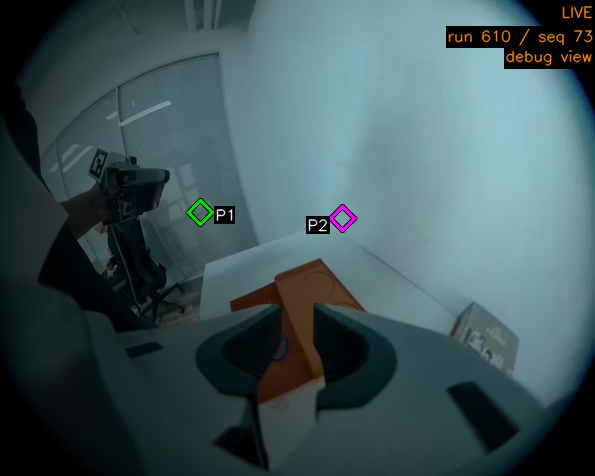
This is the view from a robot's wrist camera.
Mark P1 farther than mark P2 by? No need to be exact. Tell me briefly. Estimated 65 cm.
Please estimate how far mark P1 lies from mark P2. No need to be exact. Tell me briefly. Roughly 133 cm in a straight line.
